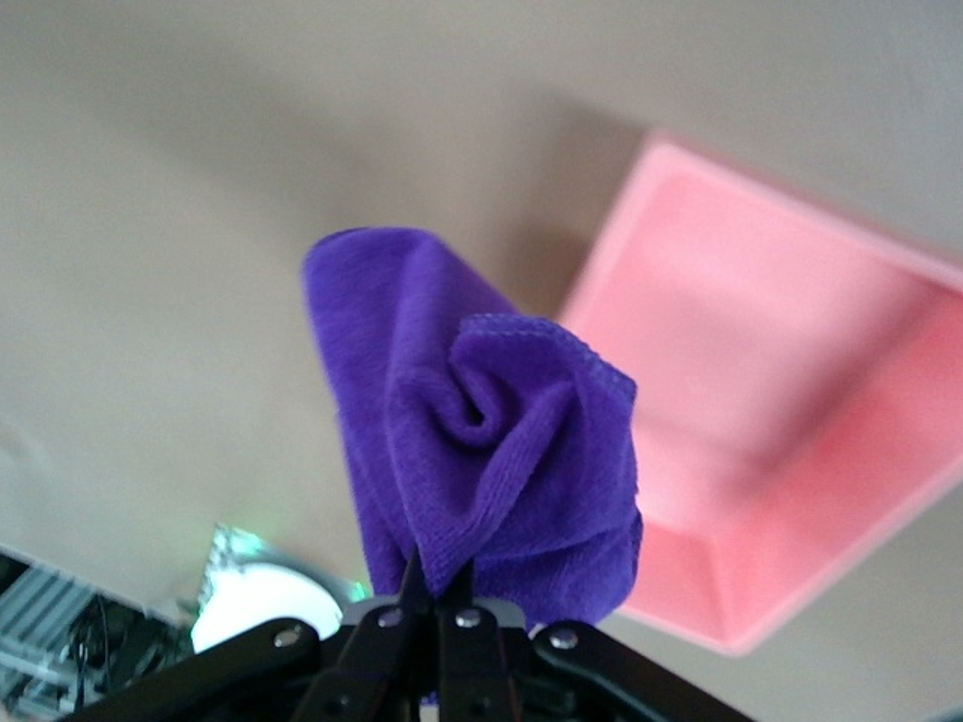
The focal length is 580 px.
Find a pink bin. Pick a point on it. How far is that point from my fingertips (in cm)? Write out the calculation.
Where the fingertips would meet: at (446, 575), depth ≈ 16.4 cm
Pink bin: at (787, 339), depth ≈ 40.5 cm
Forward = object depth - fingertip depth = 40.5 - 16.4 = 24.1 cm
Right of the fingertips ≈ 22.2 cm
Down from the fingertips ≈ -7.7 cm
Straight-line distance = √(forward² + right² + down²) = √(24.1² + 22.2² + (-7.7)²) = 33.7 cm
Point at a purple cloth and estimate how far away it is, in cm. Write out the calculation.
Location: (483, 417)
Opposite edges: (347, 455), (634, 388)
Span in pixels = √((634 - 347)² + (455 - 388)²) = 295 px
Real span ≈ 8.2 cm
Depth = focal length × real span / span in pixels = 580 × 8.2 / 295 = 16.1 cm
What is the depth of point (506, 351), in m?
0.151
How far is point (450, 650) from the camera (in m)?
0.105
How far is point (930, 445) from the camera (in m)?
0.348
